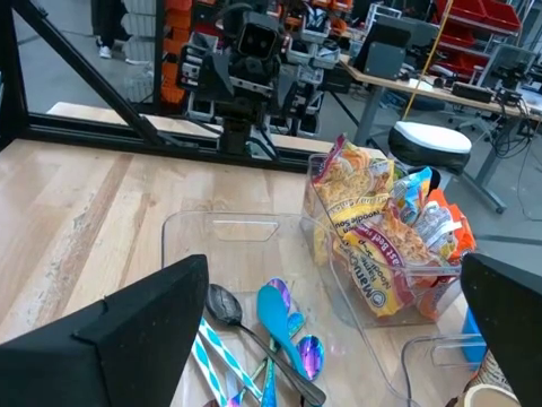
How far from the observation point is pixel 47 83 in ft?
9.263

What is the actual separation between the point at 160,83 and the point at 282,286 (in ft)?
8.292

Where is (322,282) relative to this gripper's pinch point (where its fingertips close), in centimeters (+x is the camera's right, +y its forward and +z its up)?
(5.0, 37.2, -8.4)

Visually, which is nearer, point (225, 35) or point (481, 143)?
point (225, 35)

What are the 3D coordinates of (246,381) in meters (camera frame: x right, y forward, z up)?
(-0.021, 0.328, -0.159)

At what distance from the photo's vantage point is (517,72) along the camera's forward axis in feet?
9.393

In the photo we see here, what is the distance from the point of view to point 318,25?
2057 millimetres

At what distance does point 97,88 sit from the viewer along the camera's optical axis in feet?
2.036

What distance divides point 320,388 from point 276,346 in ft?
0.191

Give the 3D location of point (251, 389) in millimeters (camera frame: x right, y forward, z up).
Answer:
(-17, 322, -163)

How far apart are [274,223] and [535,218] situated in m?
2.951

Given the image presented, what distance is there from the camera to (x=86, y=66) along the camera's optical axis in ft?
1.985

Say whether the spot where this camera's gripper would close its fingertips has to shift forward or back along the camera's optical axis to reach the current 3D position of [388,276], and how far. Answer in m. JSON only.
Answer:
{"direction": "forward", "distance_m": 0.304}

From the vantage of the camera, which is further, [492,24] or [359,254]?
[492,24]

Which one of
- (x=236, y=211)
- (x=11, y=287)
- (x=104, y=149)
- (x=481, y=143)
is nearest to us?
(x=11, y=287)

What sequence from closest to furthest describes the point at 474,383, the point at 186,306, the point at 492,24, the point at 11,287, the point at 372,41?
the point at 186,306
the point at 474,383
the point at 11,287
the point at 372,41
the point at 492,24

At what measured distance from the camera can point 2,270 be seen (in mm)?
412

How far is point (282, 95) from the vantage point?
48.4 cm

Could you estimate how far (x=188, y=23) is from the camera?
98.38 inches

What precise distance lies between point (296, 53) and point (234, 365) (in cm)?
207.8

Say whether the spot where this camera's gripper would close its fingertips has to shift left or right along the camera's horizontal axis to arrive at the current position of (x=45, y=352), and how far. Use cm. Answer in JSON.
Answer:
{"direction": "left", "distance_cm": 4.9}

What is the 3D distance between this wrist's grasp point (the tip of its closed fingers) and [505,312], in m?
0.045

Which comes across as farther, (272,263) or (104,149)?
(104,149)

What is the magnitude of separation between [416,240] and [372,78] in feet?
6.481

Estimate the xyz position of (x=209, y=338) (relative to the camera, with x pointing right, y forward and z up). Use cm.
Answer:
(-6.0, 36.4, -13.3)

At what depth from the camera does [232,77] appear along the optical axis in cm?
49.5
